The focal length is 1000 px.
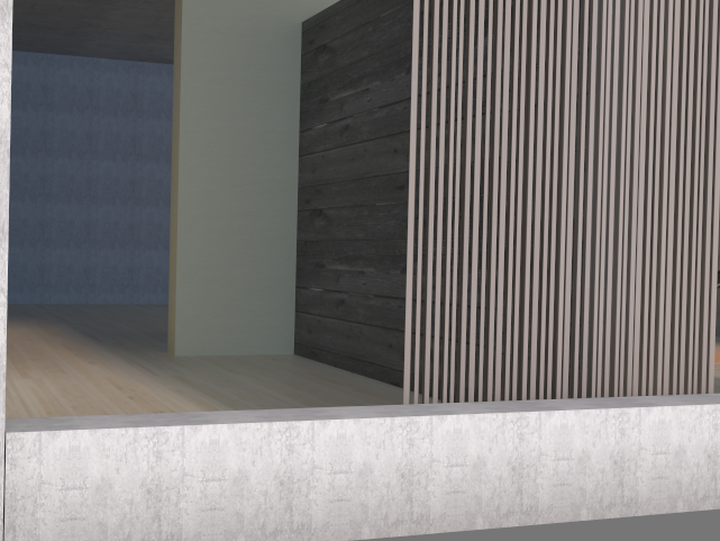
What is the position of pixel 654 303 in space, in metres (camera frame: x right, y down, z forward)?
(0.91, 0.10, 3.17)

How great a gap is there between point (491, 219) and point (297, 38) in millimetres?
3794

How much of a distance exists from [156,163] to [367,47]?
6.32 m

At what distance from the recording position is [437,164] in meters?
4.72

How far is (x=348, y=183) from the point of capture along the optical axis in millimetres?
5681

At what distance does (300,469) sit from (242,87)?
4.17 meters

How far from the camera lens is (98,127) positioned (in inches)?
434

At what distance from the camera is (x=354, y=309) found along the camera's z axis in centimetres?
559

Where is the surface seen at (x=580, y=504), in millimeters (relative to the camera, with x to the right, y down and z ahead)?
(611, 651, 2828)

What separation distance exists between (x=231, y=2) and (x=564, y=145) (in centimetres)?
374

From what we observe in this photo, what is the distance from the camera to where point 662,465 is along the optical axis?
9.64 ft

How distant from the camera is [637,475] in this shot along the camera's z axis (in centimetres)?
290

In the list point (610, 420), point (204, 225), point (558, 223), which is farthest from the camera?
point (204, 225)

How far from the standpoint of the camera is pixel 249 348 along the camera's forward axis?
6.34m

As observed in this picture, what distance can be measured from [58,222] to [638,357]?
29.0ft

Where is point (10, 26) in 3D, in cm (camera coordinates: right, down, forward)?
(-77, -54, 216)

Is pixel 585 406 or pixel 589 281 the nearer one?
pixel 585 406

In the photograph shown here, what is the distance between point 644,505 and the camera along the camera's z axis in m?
2.92

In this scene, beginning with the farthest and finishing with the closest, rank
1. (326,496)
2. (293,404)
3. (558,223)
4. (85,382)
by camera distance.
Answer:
(85,382)
(293,404)
(558,223)
(326,496)

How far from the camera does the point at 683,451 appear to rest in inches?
117

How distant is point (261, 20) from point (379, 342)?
2333 mm

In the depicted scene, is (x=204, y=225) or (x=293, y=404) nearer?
(x=293, y=404)
